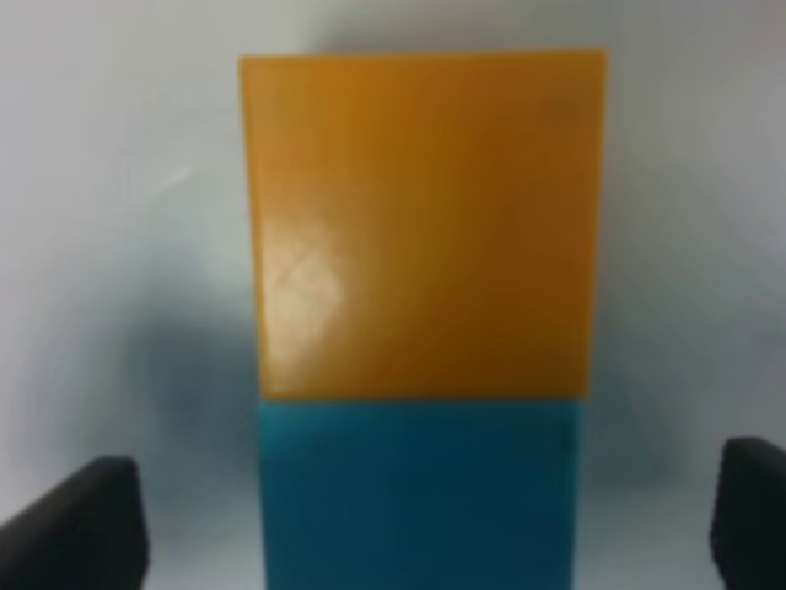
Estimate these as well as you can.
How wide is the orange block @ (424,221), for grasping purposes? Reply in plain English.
The estimated width of the orange block @ (424,221) is 43 millimetres.
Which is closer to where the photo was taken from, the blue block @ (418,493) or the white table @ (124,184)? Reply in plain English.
Of the two, the blue block @ (418,493) and the white table, the one nearest the camera is the blue block.
